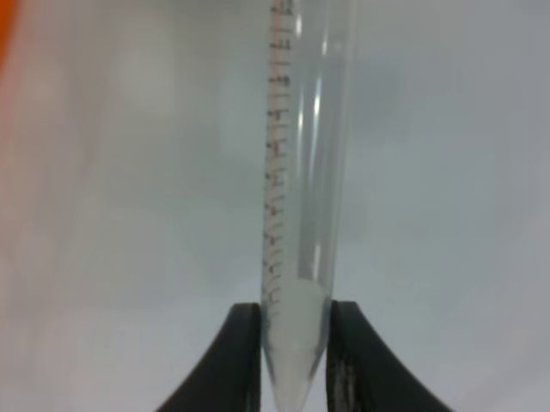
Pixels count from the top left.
How far off is the point at (11, 283) from whoever took this picture, in inches? Roughly is fine. Write numbers in words. Eight inches.
Let me know the depth of the point at (205, 141). Give it in inches. Roughly is fine. Write numbers in words. Eight inches.
Please compute the straight-line distance between the point at (389, 56) and the point at (11, 283). Give it in inches. Roughly is fine. Write numbers in words. Six inches.
Checking: how far is the point at (196, 55) from the point at (400, 66), in inches? Roughly is fine. Write numbers in words. Three inches.
Tell me the distance between the camera and the point at (389, 56). Give it in inches. Roughly is fine. Write numbers in words. Eight inches.
What depth does the camera see the point at (534, 353) at, in inches? Roughly is fine. Write numbers in words. Eight inches.
How distant is the point at (205, 141) from the point at (534, 353), in inches? Roughly is fine. Write numbers in words. Six inches.
Where along the depth axis is the point at (94, 158), counting from the camera, in inches? Roughly is fine. Write numbers in words. Eight inches.
